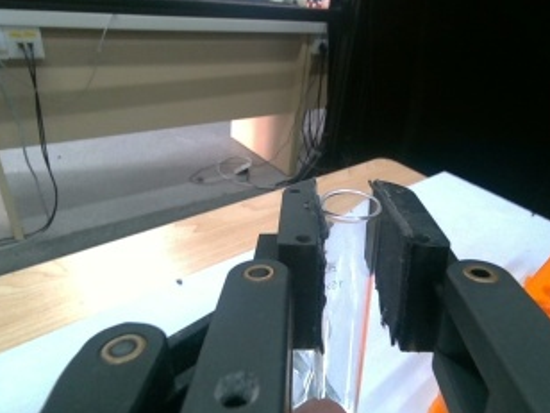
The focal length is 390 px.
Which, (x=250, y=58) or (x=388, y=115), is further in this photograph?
(x=250, y=58)

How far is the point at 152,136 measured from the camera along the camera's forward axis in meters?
2.257

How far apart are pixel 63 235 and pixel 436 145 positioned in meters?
1.333

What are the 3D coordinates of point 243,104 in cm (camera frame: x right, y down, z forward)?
(-12.8, -42.8, 164.9)

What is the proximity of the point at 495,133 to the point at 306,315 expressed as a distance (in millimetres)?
1168

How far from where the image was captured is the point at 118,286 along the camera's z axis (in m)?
0.326

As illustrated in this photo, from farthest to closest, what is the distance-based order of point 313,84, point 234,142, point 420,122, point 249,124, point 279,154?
point 234,142
point 249,124
point 279,154
point 313,84
point 420,122

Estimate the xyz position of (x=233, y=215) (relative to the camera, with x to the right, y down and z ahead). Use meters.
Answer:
(-0.045, 0.010, 0.431)

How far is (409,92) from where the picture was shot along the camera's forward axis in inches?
49.89

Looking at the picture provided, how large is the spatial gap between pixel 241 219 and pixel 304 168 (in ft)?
4.588

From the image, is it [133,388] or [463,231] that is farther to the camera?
[463,231]

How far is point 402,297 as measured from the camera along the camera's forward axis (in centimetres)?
8.1

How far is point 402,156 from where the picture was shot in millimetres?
1343

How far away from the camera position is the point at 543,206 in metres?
0.975

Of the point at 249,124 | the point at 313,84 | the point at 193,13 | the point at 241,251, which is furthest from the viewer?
the point at 249,124

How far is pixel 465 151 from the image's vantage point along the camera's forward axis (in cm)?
113.6

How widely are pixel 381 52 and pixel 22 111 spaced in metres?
1.129

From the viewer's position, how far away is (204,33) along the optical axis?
140.3 cm

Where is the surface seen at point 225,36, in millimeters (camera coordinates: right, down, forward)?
(-179, -628, 1452)

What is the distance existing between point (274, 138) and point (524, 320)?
1895 mm

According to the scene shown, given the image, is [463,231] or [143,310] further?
[463,231]

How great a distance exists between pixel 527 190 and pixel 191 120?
119.2 cm

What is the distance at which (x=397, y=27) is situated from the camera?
1.208 m
